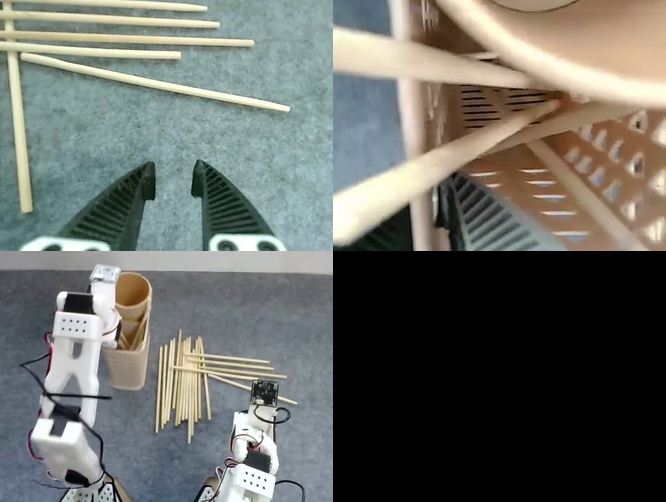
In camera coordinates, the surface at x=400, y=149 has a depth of 9 in.
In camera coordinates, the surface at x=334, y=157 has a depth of 9 in.
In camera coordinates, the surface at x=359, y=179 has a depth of 9 in.
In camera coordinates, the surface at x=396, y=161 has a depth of 9 in.
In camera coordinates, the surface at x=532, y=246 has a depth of 4 in.
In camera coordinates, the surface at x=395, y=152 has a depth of 9 in.
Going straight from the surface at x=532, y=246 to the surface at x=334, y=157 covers 7 in.
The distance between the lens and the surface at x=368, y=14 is 8 in.
